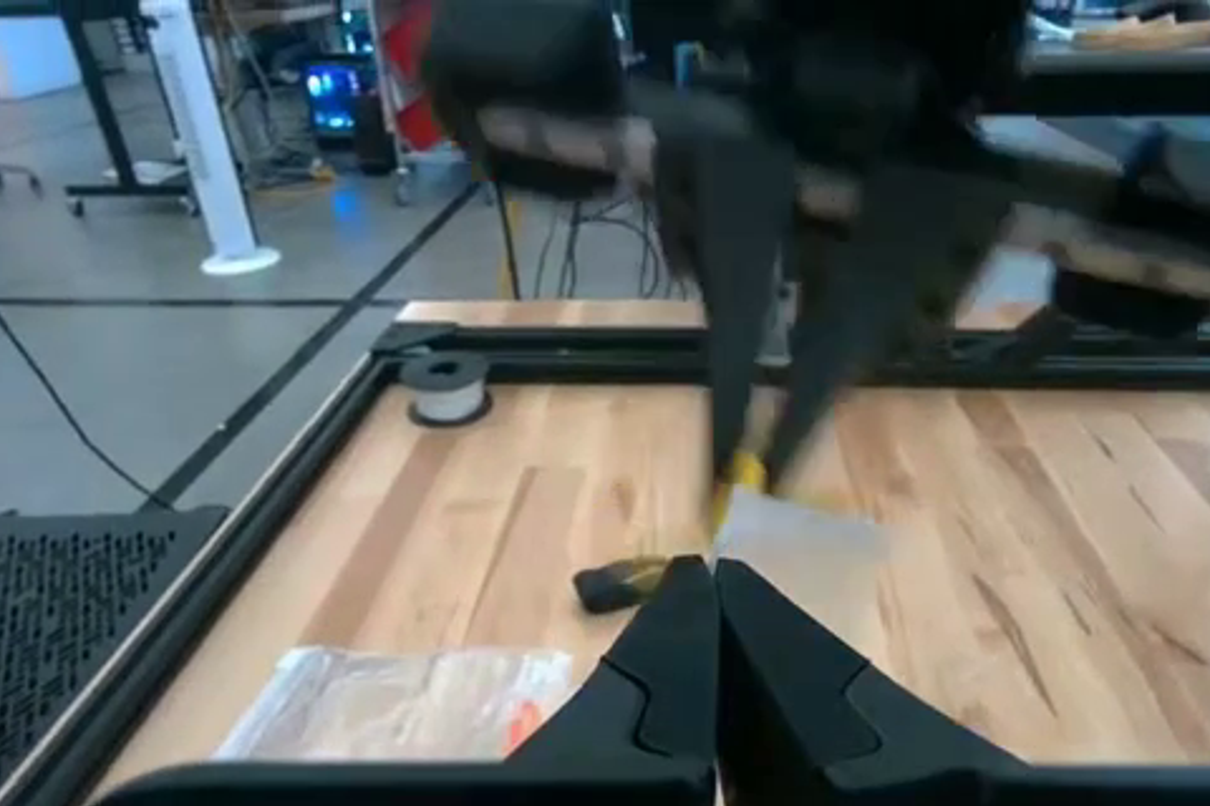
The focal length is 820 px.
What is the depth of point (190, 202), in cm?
398.2
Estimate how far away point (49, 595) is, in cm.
69.4
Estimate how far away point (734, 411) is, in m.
0.161
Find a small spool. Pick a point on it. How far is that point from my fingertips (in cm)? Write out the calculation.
Where the fingertips would meet: at (715, 604), depth ≈ 11.0 cm
Small spool: at (444, 376), depth ≈ 62.7 cm
Ahead = object depth - fingertip depth = 62.7 - 11.0 = 51.7 cm
Right of the fingertips ≈ -15.9 cm
Down from the fingertips ≈ -8.4 cm
Total distance = sqrt(ahead^2 + right^2 + down^2) = sqrt(51.7^2 + (-15.9)^2 + (-8.4)^2) = 54.7 cm
